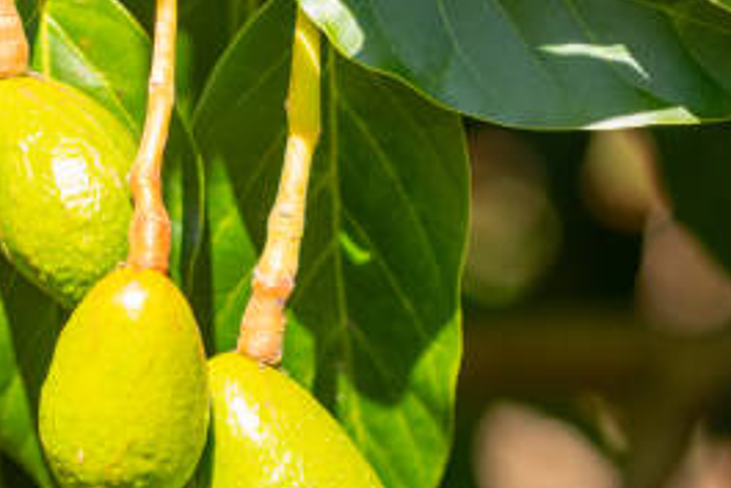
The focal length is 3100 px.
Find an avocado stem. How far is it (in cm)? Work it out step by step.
Location: (285, 205)
Endpoints: (260, 362), (315, 26)
Size in pixels = √((315 - 260)² + (362 - 26)²) = 340 px
Physical size ≈ 9.9 cm
Distance from the camera = focal length × physical size / size in pixels = 3100 × 9.9 / 340 = 90.3 cm
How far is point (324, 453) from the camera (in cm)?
87.4
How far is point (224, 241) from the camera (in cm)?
96.5
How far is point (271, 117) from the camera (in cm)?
96.1
